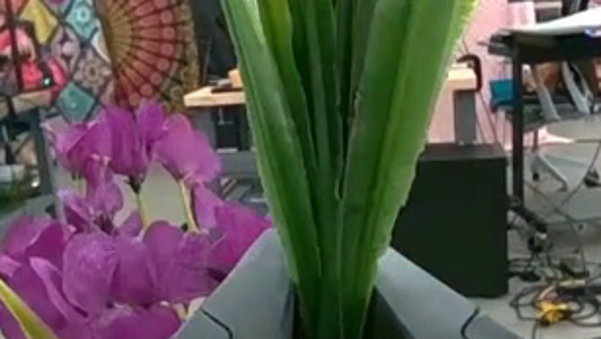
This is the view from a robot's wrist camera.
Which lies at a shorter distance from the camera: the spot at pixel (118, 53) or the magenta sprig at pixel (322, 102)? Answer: the magenta sprig at pixel (322, 102)
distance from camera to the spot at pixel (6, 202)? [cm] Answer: around 335.3 centimeters
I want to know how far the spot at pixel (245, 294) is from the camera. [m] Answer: around 0.080 meters
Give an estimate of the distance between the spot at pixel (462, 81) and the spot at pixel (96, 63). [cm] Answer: around 350.9 centimeters
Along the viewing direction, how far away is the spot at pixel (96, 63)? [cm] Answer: around 512.3 centimeters
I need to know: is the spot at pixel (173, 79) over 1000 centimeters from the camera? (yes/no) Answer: no
